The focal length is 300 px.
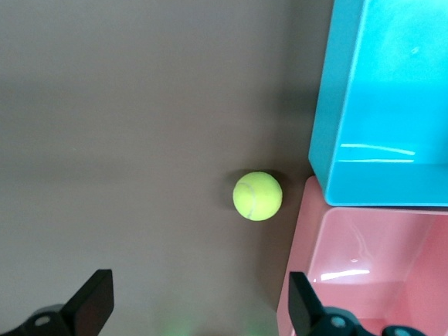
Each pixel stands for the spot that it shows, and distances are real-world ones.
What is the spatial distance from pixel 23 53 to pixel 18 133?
10.2 cm

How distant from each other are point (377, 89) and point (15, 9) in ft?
1.425

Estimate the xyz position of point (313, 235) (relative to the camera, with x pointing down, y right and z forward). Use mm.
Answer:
(85, 111, 372)

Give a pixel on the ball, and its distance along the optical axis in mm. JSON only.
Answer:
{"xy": [257, 196], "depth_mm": 382}

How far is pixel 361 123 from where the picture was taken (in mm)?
397

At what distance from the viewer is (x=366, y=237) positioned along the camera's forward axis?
479 millimetres

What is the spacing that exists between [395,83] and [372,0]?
0.105 metres

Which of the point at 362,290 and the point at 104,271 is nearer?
the point at 104,271

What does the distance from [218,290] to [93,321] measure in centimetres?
42.1

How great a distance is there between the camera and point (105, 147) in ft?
1.305

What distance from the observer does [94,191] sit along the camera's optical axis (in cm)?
42.6

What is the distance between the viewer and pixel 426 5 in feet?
1.113

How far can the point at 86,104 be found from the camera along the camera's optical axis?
1.224ft

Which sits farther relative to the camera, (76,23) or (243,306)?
(243,306)

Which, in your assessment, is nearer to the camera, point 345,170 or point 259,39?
point 259,39

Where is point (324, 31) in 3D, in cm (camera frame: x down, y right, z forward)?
(-16.0, 11.7, 34.8)

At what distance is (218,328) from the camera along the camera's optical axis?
1.847ft

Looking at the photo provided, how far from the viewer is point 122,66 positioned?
355mm
